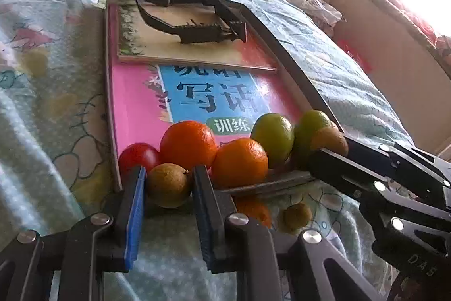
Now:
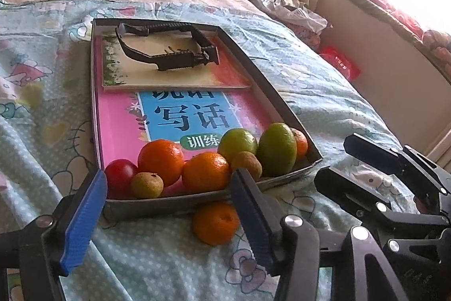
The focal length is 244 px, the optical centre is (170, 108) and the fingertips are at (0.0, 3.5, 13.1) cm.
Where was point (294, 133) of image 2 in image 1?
[330, 124]
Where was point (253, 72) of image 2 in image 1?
[281, 55]
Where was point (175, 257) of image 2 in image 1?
[200, 263]
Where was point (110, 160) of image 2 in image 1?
[126, 142]
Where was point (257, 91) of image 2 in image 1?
[285, 75]
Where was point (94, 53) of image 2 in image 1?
[109, 21]
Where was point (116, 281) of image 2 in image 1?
[130, 292]
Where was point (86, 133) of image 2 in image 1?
[97, 109]
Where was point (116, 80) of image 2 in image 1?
[133, 50]
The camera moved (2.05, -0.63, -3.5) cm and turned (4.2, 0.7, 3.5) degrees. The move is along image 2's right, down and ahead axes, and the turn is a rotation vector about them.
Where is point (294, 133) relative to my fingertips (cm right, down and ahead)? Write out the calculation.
Match in image 1: (330, 124)
Lens distortion: too large to triangulate
Estimated depth ≈ 24.0 cm
Right of the camera ≈ 13.4 cm
Down from the camera ≈ 2.7 cm
Offset = (right, down, depth) - fingertips = (13.4, 2.7, 24.0) - (0.0, 3.5, 13.1) = (13.4, -0.8, 10.9) cm
Is that point where the fingertips would close? no
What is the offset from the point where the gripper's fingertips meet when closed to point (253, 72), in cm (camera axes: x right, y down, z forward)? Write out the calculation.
Match in image 1: (281, 55)
Lens distortion: too large to triangulate
Estimated depth ≈ 34.4 cm
Right of the camera ≈ 12.3 cm
Down from the camera ≈ -5.3 cm
Offset = (right, down, depth) - fingertips = (12.3, -5.3, 34.4) - (0.0, 3.5, 13.1) = (12.3, -8.8, 21.3) cm
Is that point where the fingertips would close? no
